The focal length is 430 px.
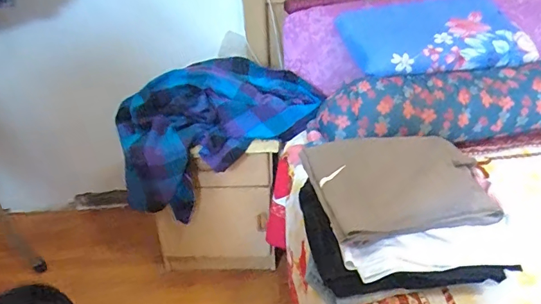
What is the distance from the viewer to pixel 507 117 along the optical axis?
0.993 metres

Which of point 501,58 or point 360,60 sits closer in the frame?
point 501,58

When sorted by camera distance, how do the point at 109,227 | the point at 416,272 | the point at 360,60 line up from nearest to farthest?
the point at 416,272
the point at 360,60
the point at 109,227

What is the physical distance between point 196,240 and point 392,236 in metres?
0.805

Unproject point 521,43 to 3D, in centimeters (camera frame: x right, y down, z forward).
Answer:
(62.6, -27.0, 106.6)

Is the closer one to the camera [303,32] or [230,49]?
[303,32]

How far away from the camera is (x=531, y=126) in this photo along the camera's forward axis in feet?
3.346

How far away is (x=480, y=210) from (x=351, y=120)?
36.1cm

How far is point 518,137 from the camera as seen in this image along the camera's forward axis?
3.496 feet

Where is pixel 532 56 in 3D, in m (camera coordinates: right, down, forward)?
(0.659, -0.240, 1.072)

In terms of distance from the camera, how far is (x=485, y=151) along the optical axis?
1.044m

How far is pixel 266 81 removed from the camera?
3.858ft

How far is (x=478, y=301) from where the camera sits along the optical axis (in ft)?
2.231

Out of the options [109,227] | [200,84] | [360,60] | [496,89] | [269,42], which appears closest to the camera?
[496,89]

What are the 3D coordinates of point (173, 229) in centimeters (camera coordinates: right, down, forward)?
(-30.2, 24.2, 132.4)

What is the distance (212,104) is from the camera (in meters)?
1.141

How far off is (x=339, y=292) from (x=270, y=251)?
70.1 centimetres

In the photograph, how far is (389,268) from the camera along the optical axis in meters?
0.642

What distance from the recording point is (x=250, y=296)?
1354mm

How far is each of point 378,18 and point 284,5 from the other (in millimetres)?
284

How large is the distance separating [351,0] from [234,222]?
0.766 m

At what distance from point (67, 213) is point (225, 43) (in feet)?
2.957
